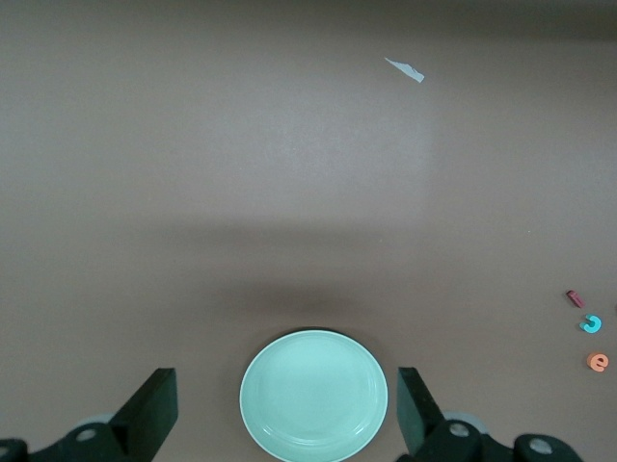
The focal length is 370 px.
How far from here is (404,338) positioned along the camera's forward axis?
516 mm

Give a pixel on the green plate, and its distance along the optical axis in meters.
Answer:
(312, 393), 0.517 meters

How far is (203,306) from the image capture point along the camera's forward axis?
50.0cm

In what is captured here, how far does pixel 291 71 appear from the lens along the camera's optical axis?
0.461 meters

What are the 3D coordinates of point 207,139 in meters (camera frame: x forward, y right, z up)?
(0.469, -0.130, 0.121)

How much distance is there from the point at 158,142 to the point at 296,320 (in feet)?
0.959

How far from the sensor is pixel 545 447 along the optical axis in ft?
0.306

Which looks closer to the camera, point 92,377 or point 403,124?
point 403,124

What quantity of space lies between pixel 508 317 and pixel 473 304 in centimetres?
5.4

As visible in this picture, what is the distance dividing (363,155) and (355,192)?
0.049 m

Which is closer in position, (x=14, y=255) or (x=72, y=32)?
(x=72, y=32)

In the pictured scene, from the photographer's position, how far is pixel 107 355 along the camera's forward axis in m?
0.506

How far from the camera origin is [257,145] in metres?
0.472

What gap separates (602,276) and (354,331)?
0.351m

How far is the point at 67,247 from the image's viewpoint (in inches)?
19.03

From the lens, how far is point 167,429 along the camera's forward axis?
0.143 metres

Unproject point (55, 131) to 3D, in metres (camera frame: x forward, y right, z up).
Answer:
(0.462, -0.320, 0.130)

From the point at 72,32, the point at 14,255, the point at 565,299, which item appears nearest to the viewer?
the point at 72,32
